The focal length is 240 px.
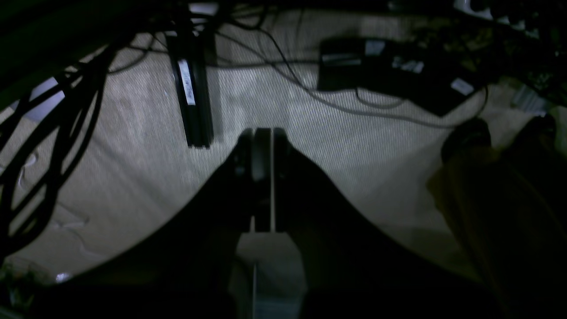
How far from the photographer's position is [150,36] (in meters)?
0.568

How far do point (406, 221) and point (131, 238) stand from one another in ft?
3.976

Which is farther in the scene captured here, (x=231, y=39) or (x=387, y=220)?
(x=387, y=220)

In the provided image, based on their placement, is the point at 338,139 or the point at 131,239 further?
the point at 131,239

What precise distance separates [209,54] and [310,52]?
244 mm

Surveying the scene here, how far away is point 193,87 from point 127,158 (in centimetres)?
39.3

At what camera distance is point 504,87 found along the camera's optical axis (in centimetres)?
61.3

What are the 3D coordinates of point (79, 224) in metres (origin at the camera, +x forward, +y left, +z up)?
(1.050, 0.892, -0.282)

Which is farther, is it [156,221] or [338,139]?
[156,221]

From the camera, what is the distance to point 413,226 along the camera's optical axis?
3.306 feet

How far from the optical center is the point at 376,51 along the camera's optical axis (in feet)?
1.755

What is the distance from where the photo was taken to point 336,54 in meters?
0.539

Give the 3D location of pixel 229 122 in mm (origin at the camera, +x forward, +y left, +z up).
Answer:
(709, 161, 110)

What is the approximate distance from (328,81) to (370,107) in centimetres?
15.7

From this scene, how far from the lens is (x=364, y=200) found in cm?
91.0

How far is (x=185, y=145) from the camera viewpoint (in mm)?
772

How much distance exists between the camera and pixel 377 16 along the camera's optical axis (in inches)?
20.76

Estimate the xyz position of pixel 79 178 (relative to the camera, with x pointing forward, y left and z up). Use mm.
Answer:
(870, 740, -68)

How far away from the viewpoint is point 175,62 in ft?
1.921

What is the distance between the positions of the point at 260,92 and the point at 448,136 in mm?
563

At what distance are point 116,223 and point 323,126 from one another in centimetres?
97.3
